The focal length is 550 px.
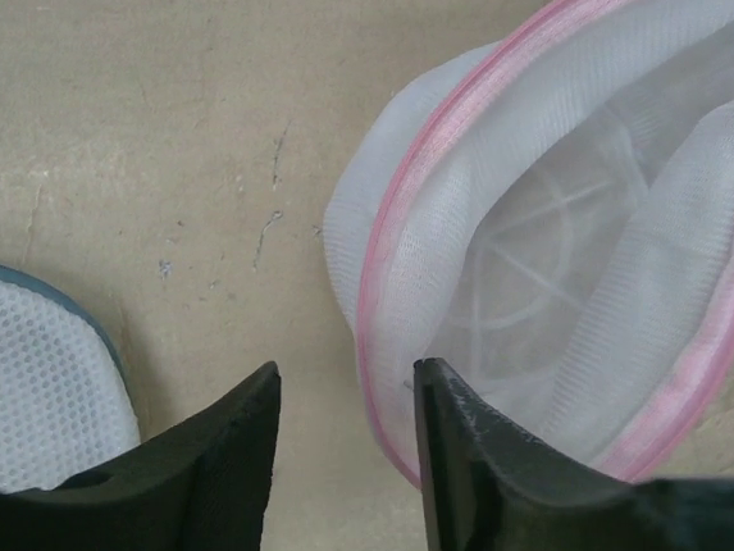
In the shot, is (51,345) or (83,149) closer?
(51,345)

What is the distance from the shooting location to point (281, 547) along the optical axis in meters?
0.244

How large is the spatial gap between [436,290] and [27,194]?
0.190m

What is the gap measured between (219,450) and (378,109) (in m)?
0.216

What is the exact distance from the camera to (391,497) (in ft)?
0.833

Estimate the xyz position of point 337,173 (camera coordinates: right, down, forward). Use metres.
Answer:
(-0.014, -0.049, 0.268)

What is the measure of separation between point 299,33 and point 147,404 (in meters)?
0.189

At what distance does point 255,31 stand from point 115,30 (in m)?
0.064

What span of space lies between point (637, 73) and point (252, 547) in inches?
6.98

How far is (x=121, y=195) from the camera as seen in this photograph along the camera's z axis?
25.1 centimetres

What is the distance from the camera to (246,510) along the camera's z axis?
0.360ft

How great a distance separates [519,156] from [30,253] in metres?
0.209

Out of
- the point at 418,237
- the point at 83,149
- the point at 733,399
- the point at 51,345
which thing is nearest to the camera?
the point at 418,237

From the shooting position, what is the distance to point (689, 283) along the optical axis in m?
0.162

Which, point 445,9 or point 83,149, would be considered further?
point 445,9

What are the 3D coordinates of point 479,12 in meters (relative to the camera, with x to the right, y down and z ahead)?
(0.060, -0.140, 0.290)

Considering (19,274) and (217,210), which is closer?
(19,274)

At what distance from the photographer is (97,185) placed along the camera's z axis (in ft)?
0.820

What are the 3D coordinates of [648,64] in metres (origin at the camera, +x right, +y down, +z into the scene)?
(0.092, -0.068, 0.174)

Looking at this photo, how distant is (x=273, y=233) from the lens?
10.22 inches

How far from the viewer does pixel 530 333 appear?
0.271 meters

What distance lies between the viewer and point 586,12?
0.162 m

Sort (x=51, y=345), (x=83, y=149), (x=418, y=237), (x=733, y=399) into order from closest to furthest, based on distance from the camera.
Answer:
1. (x=418, y=237)
2. (x=51, y=345)
3. (x=83, y=149)
4. (x=733, y=399)
